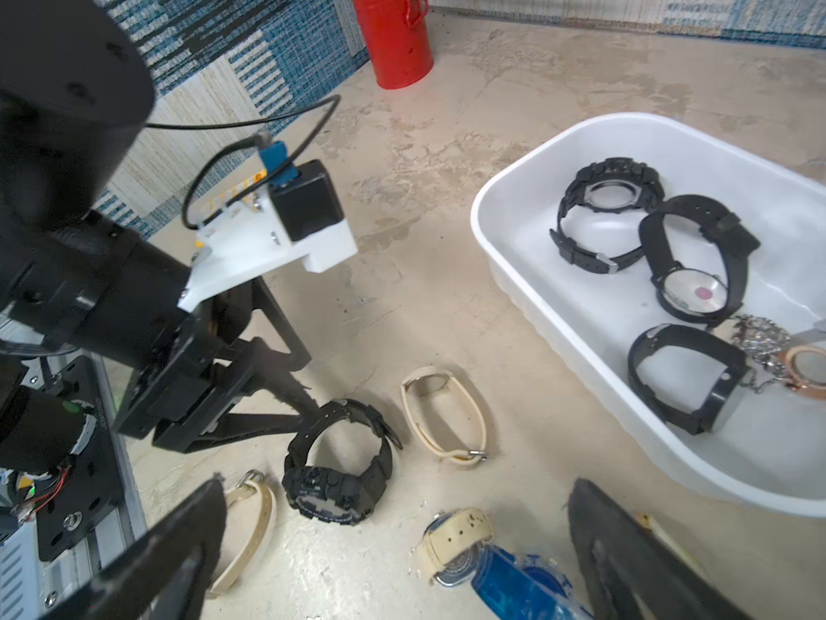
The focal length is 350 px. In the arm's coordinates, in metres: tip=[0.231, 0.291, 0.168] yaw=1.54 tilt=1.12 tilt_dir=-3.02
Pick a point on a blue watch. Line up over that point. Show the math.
Blue watch: pixel (509, 579)
Going straight down, the gripper lands at: (458, 541)
Gap right in the image ~ 0.023 m
Gap up in the image ~ -0.014 m
Image right, in the arm's axes = (cos(yaw), sin(yaw)) = (cos(1.54), sin(1.54)) = (0.031, 1.000)
Image up, in the arm's axes = (-sin(yaw), cos(yaw)) = (-1.000, 0.031)
Move = gap right * image right + gap up * image up = 0.023 * (0.031, 1.000) + (-0.014) * (-1.000, 0.031) = (0.015, 0.023) m
Target = tip + move = (0.231, 0.291) + (0.015, 0.023) = (0.246, 0.314) m
Distance to move = sqrt(0.015**2 + 0.023**2) = 0.027 m
Already lined up (within 0.02 m)? 0.027 >= 0.02, so no
